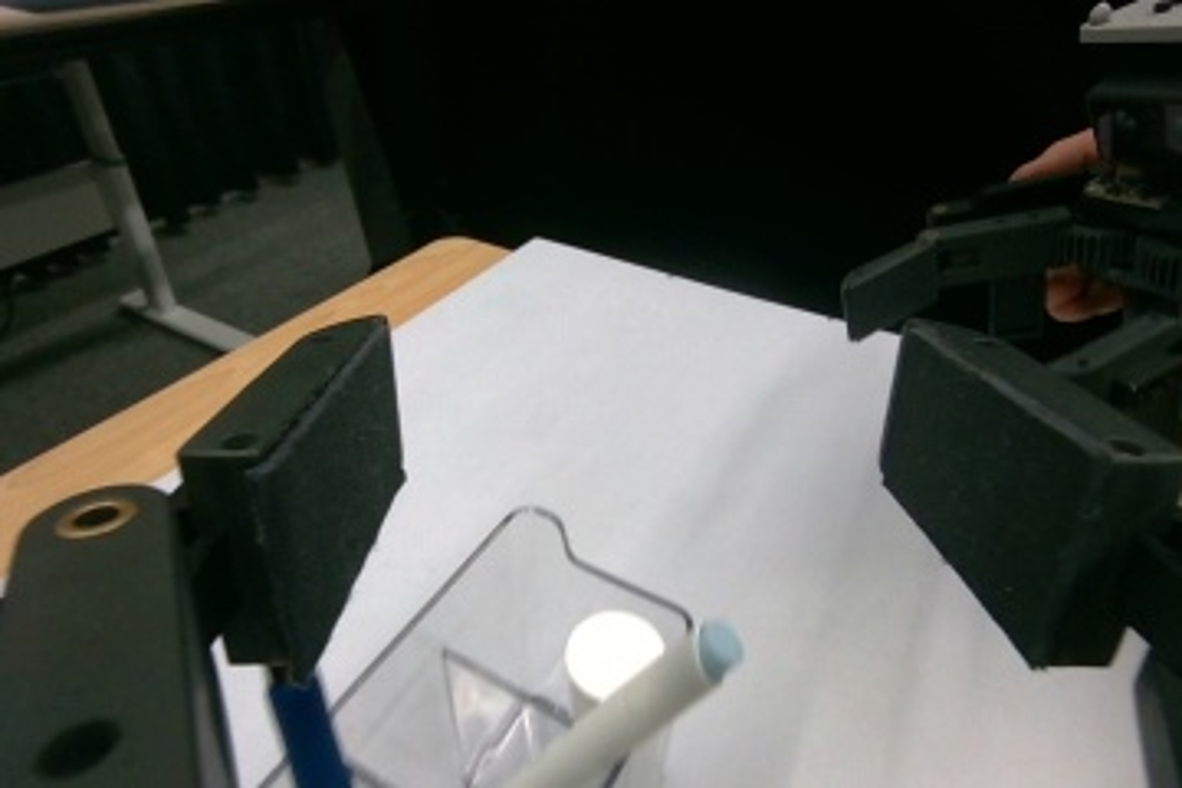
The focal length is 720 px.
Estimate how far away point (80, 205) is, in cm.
151.3
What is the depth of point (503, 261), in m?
0.576
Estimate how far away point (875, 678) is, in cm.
28.6
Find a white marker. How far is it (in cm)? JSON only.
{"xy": [684, 674], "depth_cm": 15.3}
